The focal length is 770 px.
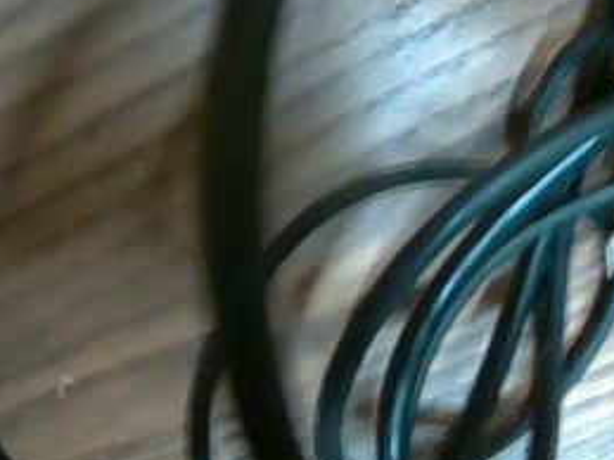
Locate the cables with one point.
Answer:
(558, 288)

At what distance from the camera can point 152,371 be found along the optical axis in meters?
0.146

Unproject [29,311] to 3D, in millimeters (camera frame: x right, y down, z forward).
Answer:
(-48, 14, 143)

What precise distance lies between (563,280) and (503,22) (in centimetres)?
5.0

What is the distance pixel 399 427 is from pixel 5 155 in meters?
0.084

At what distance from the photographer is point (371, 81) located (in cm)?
13.8

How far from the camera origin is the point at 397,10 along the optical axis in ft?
0.447

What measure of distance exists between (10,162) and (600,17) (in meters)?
0.108

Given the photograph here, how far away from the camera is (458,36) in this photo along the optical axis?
0.452ft

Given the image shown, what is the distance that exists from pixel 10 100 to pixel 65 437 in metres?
0.061

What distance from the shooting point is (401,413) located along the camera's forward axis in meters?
0.143

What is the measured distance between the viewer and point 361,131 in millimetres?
140

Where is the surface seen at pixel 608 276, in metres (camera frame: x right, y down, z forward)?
(0.060, 0.009, 0.146)

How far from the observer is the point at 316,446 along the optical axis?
14.7 centimetres

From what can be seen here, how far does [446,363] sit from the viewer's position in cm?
14.9
